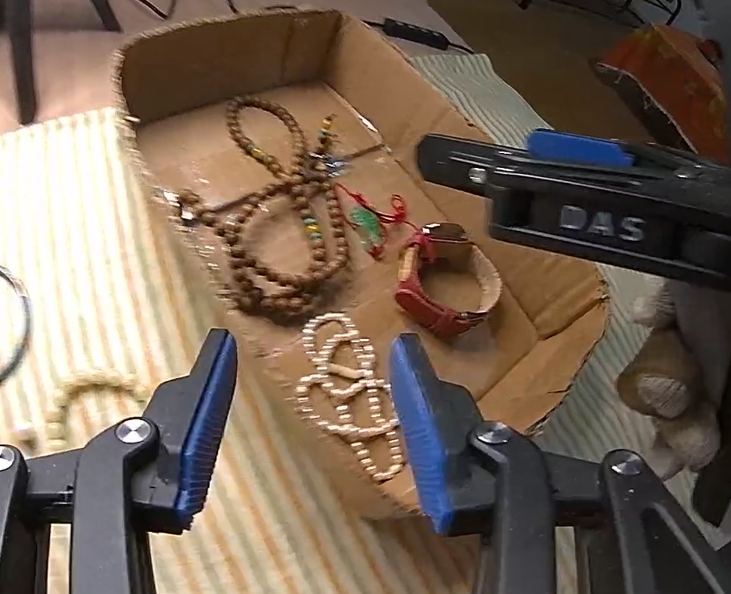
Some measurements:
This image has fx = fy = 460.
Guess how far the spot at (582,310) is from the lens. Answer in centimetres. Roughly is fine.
24cm
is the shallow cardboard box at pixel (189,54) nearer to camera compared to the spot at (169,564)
no
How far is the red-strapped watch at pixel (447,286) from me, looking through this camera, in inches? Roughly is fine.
10in
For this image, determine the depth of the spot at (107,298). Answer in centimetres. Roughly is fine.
20cm
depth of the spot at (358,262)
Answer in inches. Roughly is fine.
10in
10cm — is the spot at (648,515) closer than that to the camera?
yes
